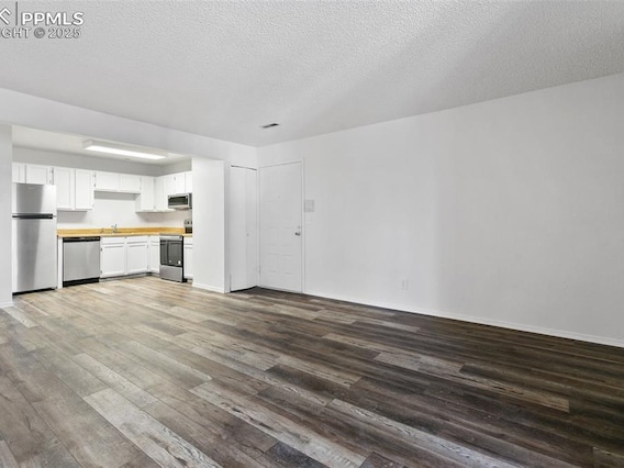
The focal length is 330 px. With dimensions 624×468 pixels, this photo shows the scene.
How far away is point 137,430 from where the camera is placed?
1832mm

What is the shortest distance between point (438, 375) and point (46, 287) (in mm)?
6239

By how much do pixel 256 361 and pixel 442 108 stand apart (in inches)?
137

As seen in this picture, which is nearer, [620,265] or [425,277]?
[620,265]

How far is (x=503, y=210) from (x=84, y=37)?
4.15 metres

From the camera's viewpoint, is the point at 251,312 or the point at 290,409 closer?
the point at 290,409

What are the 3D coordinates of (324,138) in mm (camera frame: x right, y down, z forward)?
(183, -1445, 5048)

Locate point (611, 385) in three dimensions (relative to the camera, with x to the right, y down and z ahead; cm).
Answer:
(214, 108, 247)

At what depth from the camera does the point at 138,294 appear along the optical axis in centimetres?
530

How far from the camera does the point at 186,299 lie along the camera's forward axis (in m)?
5.00

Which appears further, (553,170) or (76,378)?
(553,170)

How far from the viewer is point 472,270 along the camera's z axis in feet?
12.8

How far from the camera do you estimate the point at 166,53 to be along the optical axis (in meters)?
2.54

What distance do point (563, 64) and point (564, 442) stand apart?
2930 mm

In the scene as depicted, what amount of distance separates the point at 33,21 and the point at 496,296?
4.74 m

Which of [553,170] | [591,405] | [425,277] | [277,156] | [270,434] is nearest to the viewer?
[270,434]

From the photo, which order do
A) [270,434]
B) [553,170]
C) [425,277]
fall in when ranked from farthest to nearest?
[425,277] → [553,170] → [270,434]

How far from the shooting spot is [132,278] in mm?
6955

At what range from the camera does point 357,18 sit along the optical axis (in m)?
2.19

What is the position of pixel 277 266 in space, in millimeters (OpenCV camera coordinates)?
(-608, 561, 5705)

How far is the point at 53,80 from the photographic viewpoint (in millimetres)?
2951

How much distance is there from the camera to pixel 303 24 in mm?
2244

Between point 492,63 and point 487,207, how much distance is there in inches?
60.8
